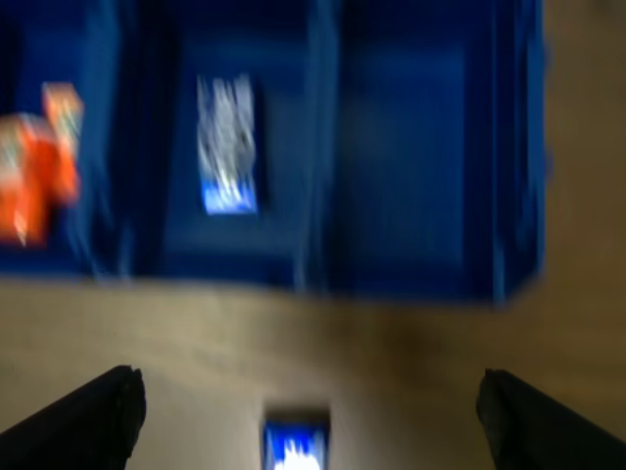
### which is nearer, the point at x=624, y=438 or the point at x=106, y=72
point at x=106, y=72

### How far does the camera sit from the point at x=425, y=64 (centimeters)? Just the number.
26.8

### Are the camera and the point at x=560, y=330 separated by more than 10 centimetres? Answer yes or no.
yes

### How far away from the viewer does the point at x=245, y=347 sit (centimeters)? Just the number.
25.2

